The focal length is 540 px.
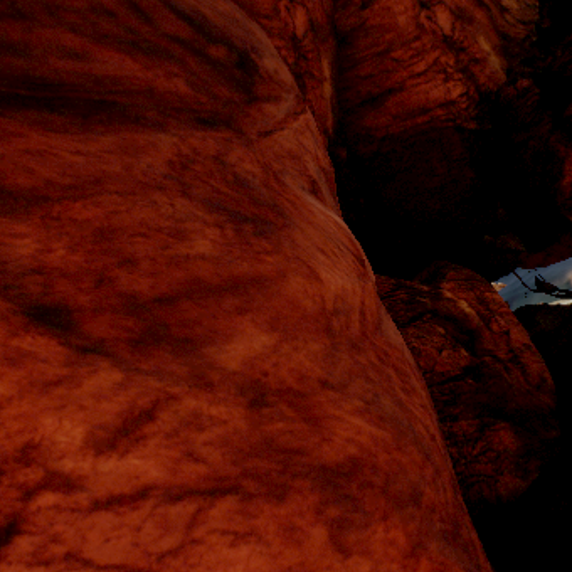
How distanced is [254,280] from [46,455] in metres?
3.08

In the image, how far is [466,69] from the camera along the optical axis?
17575 mm

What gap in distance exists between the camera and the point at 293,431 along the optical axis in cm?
694

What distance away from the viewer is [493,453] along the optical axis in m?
13.0

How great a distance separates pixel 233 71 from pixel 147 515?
27.1 feet

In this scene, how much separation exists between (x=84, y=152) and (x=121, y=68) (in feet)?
7.89

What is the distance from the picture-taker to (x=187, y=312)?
7.34m

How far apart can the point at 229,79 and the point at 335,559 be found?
28.4ft

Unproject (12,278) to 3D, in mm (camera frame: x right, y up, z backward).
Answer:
(-3027, 102, -6824)

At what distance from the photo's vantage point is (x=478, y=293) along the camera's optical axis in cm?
1601

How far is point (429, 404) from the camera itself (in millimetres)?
9196

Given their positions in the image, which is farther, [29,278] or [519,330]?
[519,330]

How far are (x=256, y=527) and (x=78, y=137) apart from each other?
5.79m

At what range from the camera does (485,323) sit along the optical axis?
15227mm

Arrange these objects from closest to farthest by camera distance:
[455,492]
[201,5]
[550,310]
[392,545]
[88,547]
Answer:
[88,547], [392,545], [455,492], [201,5], [550,310]

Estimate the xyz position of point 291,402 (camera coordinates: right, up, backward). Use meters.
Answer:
(0.14, -1.54, -7.28)

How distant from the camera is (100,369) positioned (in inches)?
265

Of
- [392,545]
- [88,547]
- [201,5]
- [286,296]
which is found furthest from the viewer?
[201,5]

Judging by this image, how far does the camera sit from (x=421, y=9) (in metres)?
17.3

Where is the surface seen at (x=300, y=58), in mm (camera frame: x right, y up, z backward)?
(548, 7152, -16824)

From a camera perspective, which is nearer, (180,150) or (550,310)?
(180,150)

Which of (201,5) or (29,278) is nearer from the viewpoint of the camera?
(29,278)

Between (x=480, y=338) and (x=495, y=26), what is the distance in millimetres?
11798
